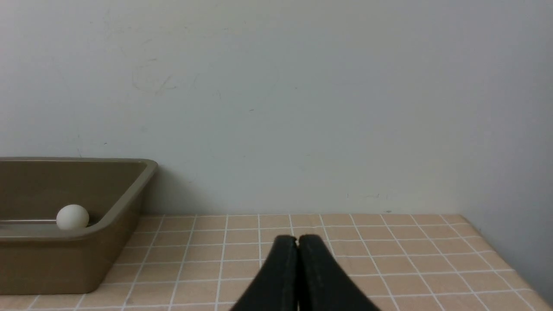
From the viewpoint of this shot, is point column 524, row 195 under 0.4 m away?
no
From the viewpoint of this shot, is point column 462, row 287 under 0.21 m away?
no
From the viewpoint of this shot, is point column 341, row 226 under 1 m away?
yes
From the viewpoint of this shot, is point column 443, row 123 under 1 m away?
yes
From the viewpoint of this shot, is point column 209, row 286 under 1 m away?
yes
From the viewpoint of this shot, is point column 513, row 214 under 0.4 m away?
no
